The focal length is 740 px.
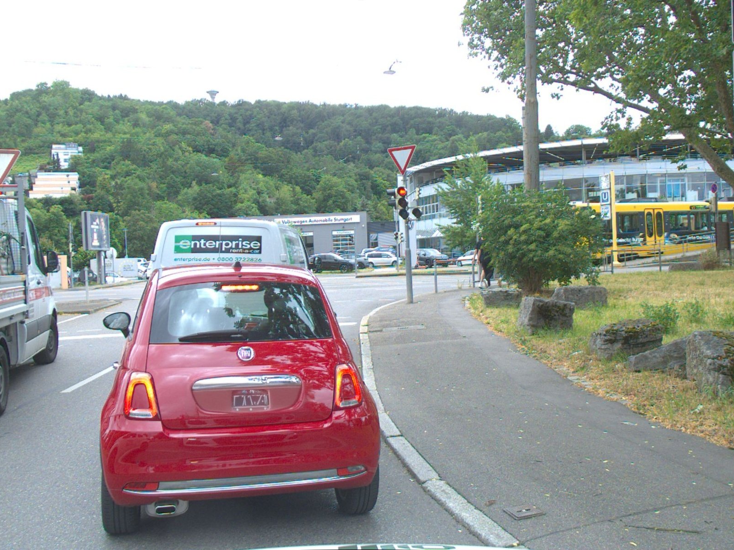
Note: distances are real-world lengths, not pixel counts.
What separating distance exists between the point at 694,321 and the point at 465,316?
14.2 ft

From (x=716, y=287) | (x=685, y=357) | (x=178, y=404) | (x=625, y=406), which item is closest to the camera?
(x=178, y=404)

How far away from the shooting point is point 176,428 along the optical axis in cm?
388

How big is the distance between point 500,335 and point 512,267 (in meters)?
6.97

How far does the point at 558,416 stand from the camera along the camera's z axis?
6633 millimetres

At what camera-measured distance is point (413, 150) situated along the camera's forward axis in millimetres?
19688

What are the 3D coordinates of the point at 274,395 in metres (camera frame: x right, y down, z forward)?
(-0.51, 0.64, 4.09)

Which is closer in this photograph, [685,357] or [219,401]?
[219,401]

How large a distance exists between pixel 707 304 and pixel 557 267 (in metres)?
4.30

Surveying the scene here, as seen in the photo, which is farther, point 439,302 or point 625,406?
point 439,302

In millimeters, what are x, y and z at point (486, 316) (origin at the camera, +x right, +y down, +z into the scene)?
(2335, 777, 14559)

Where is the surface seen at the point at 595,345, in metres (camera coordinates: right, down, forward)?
(2.91, 0.85, 9.46)

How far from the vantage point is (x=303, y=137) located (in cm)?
3633

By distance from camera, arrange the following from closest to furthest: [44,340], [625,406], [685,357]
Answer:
[625,406] < [685,357] < [44,340]

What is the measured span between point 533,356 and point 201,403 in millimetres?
6624

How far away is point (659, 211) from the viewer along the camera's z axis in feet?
143

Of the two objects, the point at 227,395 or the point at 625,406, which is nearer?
the point at 227,395

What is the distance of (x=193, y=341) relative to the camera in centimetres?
419

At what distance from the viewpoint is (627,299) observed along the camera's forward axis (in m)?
16.9

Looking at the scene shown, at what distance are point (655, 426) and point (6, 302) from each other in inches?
243

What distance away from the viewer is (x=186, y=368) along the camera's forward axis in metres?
4.05

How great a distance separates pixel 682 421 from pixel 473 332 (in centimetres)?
615

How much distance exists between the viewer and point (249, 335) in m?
5.91
